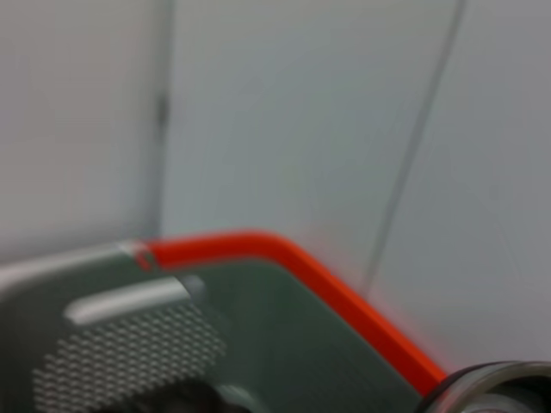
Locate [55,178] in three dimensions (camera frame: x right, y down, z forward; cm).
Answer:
(-28.3, -3.9, 66.0)

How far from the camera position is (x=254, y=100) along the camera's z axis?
0.535m

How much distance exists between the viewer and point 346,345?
411mm

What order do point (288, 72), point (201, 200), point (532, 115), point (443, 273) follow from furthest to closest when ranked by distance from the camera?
point (201, 200) > point (288, 72) > point (443, 273) > point (532, 115)

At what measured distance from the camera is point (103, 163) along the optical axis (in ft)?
2.250

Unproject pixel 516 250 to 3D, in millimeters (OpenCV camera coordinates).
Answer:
(145, 26, 324)

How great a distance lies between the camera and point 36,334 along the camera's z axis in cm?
38.8

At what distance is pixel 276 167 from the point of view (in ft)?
1.718

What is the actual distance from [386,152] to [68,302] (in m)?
0.263

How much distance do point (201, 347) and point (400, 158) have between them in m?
0.257

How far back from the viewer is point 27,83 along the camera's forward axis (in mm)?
580

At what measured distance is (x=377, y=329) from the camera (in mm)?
380

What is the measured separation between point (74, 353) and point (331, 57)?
0.316m

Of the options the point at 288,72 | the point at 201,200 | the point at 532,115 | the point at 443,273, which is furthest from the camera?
the point at 201,200

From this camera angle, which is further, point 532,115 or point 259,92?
point 259,92

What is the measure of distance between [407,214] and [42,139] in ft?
1.481

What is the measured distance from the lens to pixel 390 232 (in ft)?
1.338

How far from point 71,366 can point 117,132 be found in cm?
33.9

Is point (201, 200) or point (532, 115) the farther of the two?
point (201, 200)

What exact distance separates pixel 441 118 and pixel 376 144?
0.063 metres

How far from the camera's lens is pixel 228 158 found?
59.9 centimetres

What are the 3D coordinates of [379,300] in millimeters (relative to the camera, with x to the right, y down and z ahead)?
(81, 75, 430)

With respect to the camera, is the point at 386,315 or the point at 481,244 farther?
the point at 386,315
